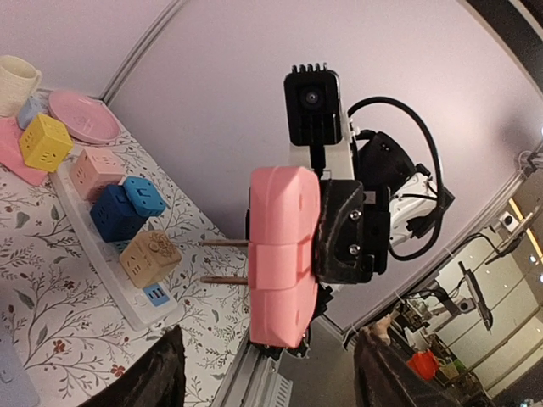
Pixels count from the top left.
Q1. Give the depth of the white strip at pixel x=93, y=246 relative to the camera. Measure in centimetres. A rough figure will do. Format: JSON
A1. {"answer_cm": 34}

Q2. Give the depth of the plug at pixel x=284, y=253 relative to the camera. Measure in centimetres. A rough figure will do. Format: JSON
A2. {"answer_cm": 9}

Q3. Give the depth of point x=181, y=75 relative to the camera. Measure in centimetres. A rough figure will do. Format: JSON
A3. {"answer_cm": 74}

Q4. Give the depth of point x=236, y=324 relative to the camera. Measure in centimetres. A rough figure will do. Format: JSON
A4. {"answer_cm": 49}

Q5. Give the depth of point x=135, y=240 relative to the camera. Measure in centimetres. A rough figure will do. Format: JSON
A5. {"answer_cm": 34}

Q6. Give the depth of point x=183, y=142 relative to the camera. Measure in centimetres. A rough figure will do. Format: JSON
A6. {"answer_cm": 76}

